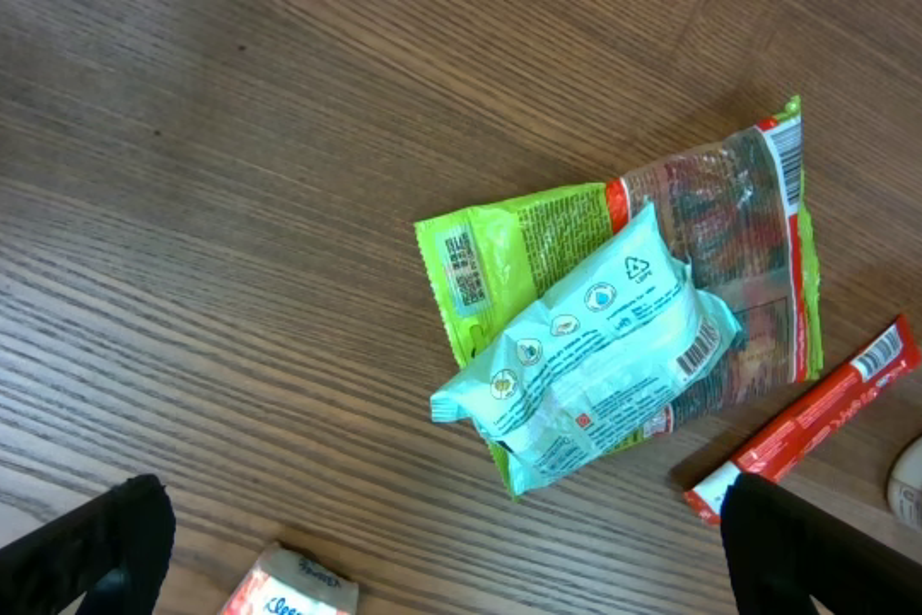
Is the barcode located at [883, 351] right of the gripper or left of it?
Confirmed: right.
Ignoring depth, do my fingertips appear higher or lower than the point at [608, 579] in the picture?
The fingertips are higher in the picture.
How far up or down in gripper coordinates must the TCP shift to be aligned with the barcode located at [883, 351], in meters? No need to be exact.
You'd move 0.08m down.
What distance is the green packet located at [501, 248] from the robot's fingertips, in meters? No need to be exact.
It measures 0.15m.
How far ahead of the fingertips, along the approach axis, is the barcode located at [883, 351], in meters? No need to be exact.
About 0.18m, forward only.
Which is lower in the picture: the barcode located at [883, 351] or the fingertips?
In the picture, the fingertips appear lower than the barcode located at [883, 351].
